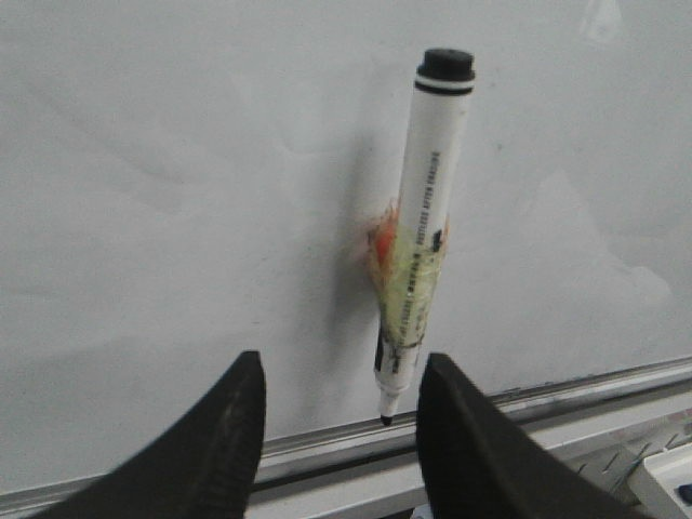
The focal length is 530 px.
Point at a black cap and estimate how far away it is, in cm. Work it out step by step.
Pixel: (443, 64)
Edge pixels: (421, 64), (471, 64)
Size in pixels = 471 - 421 = 50 px
Actual size ≈ 1.2 cm
Distance = focal length × actual size / size in pixels = 530 × 1.2 / 50 = 12.7 cm
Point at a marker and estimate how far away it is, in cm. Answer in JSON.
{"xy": [409, 238], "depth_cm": 14.7}
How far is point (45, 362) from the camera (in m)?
0.140
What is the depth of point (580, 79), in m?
0.164
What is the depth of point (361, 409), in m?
0.208
